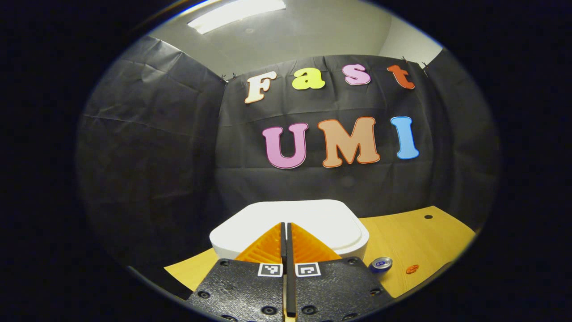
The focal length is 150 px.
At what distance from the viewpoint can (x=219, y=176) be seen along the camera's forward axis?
1.047m

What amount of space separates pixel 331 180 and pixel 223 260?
77.1 cm

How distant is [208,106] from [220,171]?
57.7 centimetres

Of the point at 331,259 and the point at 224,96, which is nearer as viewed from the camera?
the point at 331,259

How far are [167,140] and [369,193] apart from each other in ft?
3.850

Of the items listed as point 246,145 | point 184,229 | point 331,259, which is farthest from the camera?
point 246,145

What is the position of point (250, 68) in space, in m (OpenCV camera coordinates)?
(-0.461, -1.396, 1.440)

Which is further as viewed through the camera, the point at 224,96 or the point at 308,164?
the point at 224,96

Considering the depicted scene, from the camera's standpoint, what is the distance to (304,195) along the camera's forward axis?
0.829m

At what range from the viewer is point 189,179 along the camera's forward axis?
0.725 metres

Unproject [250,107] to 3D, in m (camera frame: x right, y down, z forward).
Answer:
(-0.259, -0.455, 0.937)

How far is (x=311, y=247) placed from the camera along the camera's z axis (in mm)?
98

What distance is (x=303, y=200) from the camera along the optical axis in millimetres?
834

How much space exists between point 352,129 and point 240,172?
2.660 feet

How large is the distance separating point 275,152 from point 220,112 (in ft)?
2.111

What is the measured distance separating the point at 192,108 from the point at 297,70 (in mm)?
779

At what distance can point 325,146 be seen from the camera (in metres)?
0.779

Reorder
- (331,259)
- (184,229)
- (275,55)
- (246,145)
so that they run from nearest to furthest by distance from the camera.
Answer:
(331,259) < (184,229) < (246,145) < (275,55)

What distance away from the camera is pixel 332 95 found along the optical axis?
0.758 meters

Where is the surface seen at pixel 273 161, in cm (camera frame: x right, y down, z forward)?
(-7.7, -0.4, 88.8)

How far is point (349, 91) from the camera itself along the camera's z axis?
2.363 ft

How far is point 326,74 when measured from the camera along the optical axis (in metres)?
0.757
